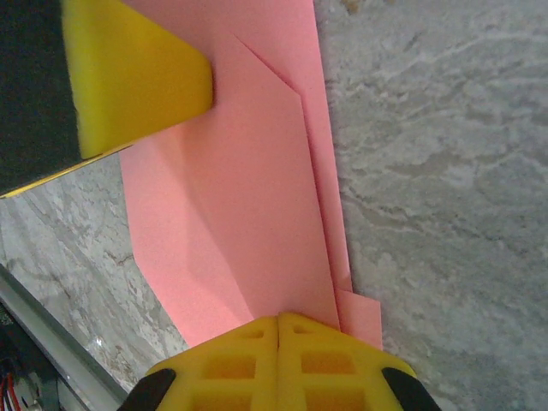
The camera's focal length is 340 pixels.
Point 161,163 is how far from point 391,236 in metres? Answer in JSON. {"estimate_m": 0.082}
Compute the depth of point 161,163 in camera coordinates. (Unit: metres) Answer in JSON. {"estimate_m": 0.117}
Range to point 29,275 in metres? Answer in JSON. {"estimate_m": 0.236}
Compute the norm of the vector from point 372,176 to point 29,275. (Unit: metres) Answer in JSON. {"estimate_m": 0.262}
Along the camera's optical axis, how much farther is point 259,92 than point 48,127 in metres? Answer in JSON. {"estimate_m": 0.020}
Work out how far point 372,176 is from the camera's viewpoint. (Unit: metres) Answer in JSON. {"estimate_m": 0.072}
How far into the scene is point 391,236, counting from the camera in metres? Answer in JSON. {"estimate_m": 0.072}
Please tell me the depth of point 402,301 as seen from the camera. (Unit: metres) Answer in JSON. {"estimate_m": 0.073}
